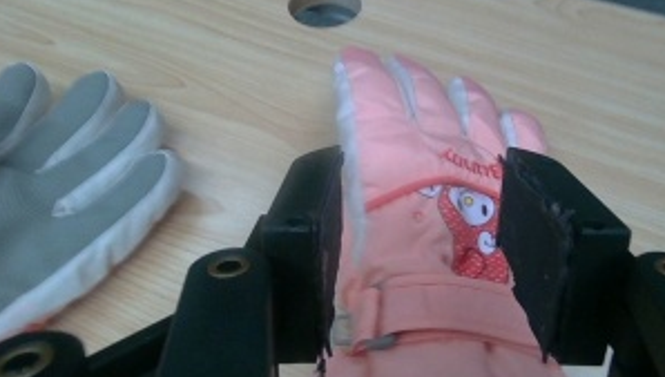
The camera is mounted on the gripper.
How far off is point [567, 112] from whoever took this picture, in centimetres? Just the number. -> 26.4
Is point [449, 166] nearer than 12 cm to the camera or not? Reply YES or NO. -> NO.
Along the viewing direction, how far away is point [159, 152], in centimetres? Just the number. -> 23.0
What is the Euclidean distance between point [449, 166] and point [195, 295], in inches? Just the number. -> 5.8
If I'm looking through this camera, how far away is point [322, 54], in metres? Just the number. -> 0.300
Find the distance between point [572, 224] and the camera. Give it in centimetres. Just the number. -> 7.0
